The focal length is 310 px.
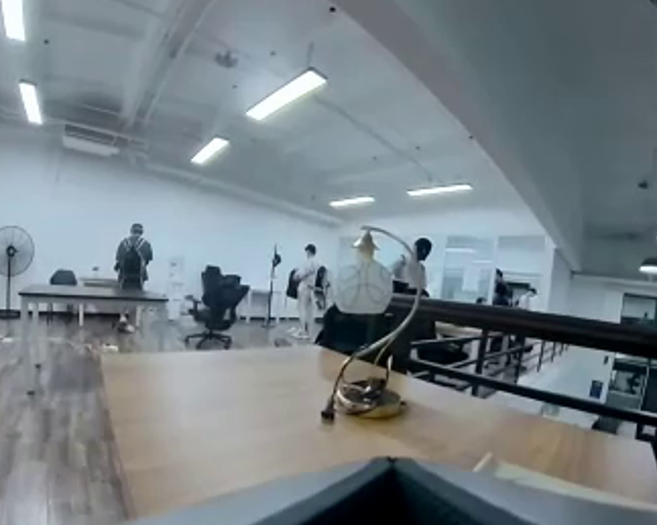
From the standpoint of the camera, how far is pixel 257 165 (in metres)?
6.03

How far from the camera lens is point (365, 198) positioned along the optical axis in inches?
247.59

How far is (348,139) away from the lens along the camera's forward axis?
16.217 feet

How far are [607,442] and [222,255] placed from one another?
5880 millimetres

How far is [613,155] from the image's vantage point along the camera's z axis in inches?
121.78

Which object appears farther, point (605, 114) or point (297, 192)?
point (297, 192)

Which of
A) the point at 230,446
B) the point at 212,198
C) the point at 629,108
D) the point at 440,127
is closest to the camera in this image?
the point at 230,446

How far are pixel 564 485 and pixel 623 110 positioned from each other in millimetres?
4293

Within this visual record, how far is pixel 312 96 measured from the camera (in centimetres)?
400.3

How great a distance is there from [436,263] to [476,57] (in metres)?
4.33

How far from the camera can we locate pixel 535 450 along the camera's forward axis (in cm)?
41.8

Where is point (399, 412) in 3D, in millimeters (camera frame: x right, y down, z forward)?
(150, 332, 613)

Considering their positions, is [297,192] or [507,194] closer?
[507,194]

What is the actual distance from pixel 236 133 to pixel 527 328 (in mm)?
5473

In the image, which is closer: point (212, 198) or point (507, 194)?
point (507, 194)

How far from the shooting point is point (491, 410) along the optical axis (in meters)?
0.63

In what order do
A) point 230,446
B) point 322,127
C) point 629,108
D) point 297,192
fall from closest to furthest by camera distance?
point 230,446
point 629,108
point 322,127
point 297,192

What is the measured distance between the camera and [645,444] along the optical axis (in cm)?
36.8

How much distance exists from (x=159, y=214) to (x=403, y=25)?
16.524 feet

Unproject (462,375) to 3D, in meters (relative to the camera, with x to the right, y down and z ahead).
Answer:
(0.430, 0.366, 0.882)

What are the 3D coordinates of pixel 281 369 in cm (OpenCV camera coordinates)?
(-14.8, 31.7, 89.7)

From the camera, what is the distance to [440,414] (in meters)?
0.61

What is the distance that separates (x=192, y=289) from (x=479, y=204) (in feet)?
17.66
